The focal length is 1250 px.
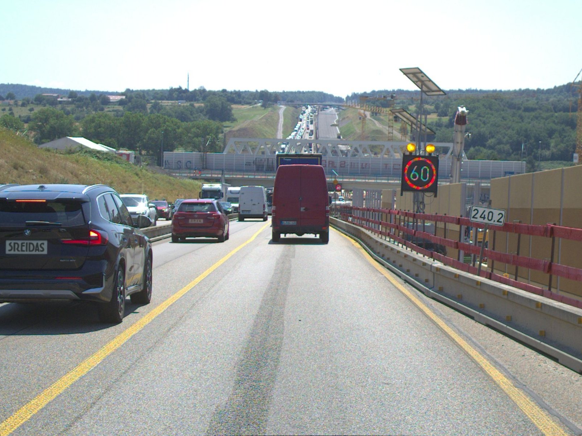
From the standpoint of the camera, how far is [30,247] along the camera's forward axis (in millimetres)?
13248

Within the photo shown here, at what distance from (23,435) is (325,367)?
3.74m

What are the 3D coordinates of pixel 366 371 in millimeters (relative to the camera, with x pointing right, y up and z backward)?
(663, -1339, -10965)

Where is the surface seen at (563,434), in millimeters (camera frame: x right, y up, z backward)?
(1778, -1401, -8093)

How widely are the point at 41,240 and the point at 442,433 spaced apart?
20.8 feet

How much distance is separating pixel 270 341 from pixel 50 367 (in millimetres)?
2820

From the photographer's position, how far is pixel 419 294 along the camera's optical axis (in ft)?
64.3

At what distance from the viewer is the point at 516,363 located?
450 inches

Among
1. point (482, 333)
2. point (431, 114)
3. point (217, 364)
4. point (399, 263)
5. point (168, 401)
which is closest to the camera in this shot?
point (168, 401)

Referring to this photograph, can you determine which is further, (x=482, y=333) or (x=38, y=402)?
(x=482, y=333)

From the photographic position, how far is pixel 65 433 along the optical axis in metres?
7.94

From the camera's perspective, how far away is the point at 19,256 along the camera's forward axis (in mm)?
13197

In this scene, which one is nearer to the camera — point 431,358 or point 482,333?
point 431,358

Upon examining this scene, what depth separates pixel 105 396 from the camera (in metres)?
9.34

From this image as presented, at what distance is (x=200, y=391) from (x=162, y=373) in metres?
1.04

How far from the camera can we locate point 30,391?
377 inches

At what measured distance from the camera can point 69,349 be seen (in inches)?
482

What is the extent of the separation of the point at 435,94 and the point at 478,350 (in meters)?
36.0

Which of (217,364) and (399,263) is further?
(399,263)

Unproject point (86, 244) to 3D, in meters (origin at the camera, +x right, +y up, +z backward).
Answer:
(-2.18, -0.28, -13.34)

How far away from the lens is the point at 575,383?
10.3 metres

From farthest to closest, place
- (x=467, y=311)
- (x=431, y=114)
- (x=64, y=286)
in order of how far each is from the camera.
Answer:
(x=431, y=114)
(x=467, y=311)
(x=64, y=286)

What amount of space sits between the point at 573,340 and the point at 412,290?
8699 millimetres
